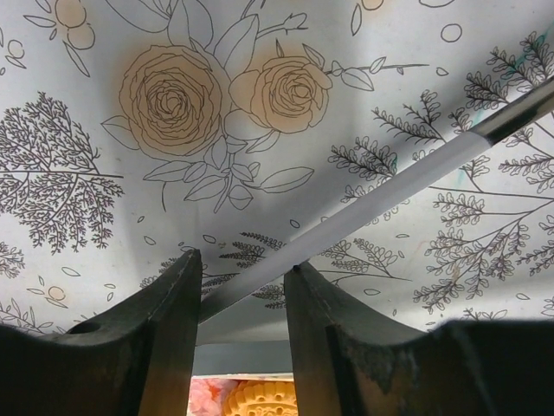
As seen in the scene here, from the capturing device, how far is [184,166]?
13.9 centimetres

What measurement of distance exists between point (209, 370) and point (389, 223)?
9.5cm

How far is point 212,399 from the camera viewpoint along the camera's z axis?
0.18 m

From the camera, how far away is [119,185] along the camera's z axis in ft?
0.46

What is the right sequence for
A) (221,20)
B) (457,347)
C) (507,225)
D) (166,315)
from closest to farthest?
1. (457,347)
2. (166,315)
3. (221,20)
4. (507,225)

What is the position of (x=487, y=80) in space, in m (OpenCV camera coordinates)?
(0.070, -0.043, 0.131)

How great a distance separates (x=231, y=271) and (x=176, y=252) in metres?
0.02

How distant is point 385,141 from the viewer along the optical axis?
0.450ft

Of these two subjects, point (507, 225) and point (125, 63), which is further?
point (507, 225)

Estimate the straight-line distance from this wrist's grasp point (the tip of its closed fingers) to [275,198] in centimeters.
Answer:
2.7

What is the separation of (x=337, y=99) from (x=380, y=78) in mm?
16

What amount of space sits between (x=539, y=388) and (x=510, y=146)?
0.420ft

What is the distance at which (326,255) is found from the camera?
0.501ft

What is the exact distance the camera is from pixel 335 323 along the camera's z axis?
7.7cm

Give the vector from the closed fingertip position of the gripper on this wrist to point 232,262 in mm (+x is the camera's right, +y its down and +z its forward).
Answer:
(-5, 2, 5)

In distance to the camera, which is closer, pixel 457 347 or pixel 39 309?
pixel 457 347

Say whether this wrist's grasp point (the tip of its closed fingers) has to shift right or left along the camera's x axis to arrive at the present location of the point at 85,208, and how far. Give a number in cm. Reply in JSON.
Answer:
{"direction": "left", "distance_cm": 6.3}

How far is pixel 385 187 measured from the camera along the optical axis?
0.13 meters

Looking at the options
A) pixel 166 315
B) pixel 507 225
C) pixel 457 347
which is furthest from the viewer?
pixel 507 225

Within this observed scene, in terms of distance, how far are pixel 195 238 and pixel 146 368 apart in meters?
0.09

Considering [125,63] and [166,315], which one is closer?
[166,315]

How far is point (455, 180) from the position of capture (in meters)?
0.14

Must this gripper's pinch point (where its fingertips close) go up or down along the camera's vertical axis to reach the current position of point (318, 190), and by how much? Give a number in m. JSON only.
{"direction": "up", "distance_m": 0.027}

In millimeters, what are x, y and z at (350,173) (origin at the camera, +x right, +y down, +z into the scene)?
(27, -13, 141)

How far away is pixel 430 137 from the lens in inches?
5.39

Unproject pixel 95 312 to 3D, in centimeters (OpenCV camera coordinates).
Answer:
(-8.2, 4.7, 16.1)

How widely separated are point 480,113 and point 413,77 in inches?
1.07
